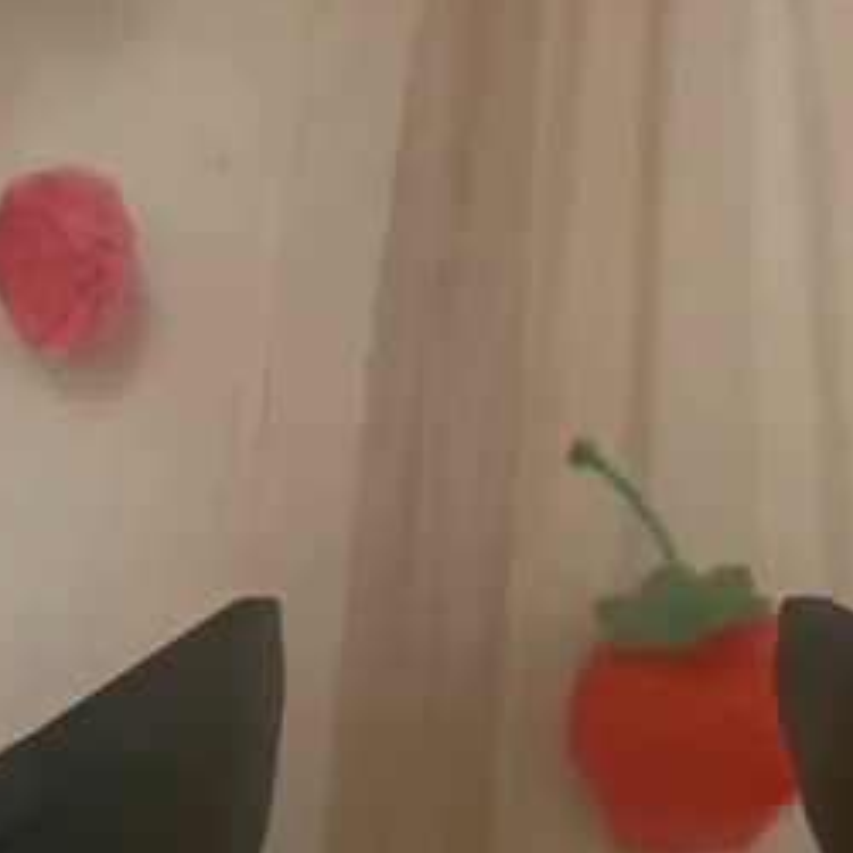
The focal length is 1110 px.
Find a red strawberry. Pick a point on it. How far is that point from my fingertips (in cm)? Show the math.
Where the fingertips would meet: pixel (550, 634), depth ~ 10.9 cm
Red strawberry: pixel (59, 226), depth ~ 17.6 cm
Ahead = object depth - fingertip depth = 17.6 - 10.9 = 6.7 cm
Right of the fingertips ~ -7.2 cm
Down from the fingertips ~ -5.4 cm
Straight-line distance = sqrt(ahead**2 + right**2 + down**2) = sqrt(6.7**2 + (-7.2)**2 + (-5.4)**2) = 11.2 cm
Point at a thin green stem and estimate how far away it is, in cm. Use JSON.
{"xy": [591, 458], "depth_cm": 20.5}
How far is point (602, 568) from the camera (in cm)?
20.1
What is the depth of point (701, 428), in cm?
21.1
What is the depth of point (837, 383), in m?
0.22
